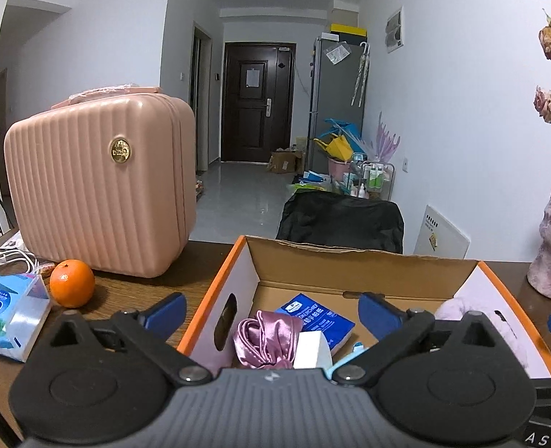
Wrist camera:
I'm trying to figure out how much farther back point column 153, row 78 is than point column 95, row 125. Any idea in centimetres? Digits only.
186.5
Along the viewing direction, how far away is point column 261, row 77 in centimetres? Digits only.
407.5
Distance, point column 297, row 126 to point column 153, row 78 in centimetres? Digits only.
277.1
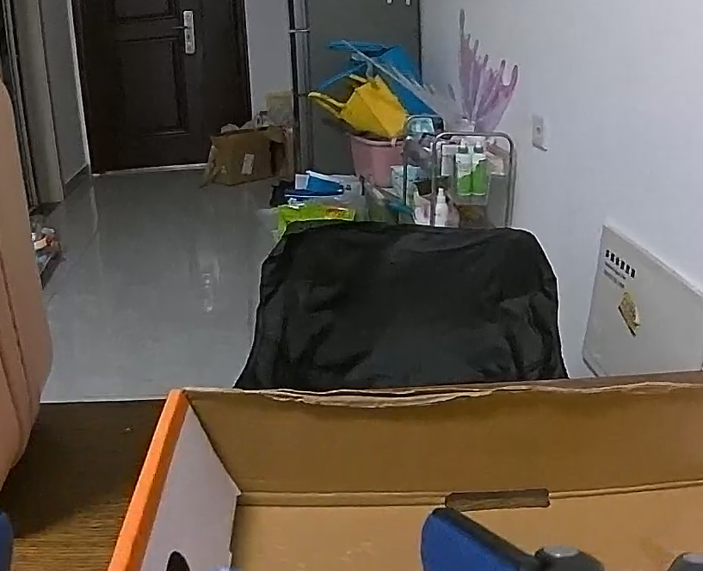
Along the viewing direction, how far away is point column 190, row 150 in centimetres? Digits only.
452.7
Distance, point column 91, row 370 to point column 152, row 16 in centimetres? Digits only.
309.6
